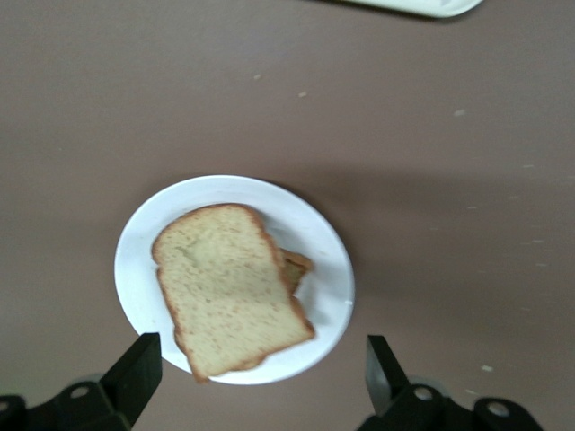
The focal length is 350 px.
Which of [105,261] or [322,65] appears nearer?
[322,65]

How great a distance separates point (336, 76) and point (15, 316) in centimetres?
43.4

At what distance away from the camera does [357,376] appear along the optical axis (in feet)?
1.291

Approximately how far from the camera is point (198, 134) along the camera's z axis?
0.312 meters

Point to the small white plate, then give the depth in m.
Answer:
(328, 270), 0.321 m

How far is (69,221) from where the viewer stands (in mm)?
349

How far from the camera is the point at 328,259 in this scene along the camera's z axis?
1.040ft

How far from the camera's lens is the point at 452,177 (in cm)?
31.1

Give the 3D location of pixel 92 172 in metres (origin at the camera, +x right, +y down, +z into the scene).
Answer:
(-0.189, -0.042, 0.330)

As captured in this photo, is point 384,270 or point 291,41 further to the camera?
point 384,270

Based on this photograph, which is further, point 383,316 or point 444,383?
point 444,383

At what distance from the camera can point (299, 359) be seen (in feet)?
1.156

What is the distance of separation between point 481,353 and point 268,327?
242mm

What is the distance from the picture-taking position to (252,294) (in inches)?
11.78

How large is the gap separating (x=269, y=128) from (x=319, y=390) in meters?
0.300

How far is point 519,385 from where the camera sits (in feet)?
1.260

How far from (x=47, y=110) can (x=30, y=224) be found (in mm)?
120

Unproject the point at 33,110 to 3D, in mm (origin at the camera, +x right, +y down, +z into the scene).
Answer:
(-233, -97, 314)
